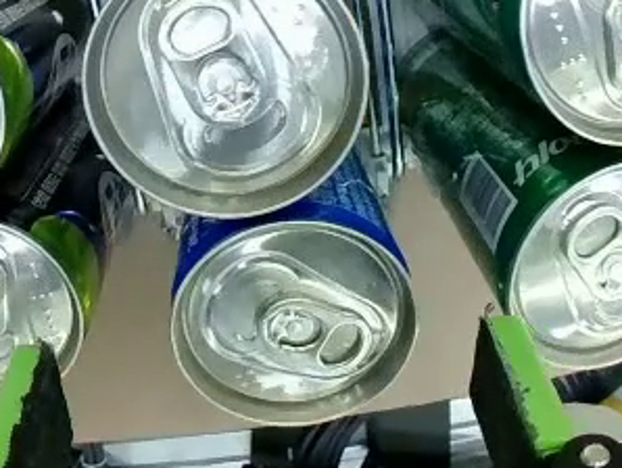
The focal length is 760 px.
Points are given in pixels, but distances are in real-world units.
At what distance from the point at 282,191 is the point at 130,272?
0.601ft

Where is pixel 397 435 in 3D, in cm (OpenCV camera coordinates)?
(6.5, 14.7, 53.8)

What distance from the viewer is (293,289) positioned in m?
0.151

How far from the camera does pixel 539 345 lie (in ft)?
0.537

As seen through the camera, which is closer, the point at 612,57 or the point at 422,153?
the point at 612,57

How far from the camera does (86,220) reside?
190 millimetres

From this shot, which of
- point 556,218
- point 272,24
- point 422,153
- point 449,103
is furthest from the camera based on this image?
point 422,153

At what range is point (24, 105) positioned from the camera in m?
0.160

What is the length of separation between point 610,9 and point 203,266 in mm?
92

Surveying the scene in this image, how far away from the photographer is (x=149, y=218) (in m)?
0.298

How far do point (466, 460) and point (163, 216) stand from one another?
0.368 metres

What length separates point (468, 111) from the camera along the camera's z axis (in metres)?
0.202

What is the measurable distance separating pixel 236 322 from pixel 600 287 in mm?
78

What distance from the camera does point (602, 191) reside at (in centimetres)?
14.8

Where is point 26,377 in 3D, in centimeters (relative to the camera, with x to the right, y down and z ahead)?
(-5.2, 2.8, 13.2)

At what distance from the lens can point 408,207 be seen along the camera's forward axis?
306 millimetres

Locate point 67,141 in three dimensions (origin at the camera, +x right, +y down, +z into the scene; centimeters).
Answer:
(-6.8, -2.6, 20.4)

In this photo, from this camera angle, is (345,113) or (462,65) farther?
(462,65)

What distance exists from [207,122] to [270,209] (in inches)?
0.82

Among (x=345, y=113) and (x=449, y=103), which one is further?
(x=449, y=103)

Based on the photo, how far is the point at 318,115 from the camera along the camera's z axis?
0.444 ft

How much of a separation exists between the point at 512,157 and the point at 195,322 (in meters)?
0.079

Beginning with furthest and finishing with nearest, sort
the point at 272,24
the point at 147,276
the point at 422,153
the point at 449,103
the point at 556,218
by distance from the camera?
the point at 147,276, the point at 422,153, the point at 449,103, the point at 556,218, the point at 272,24
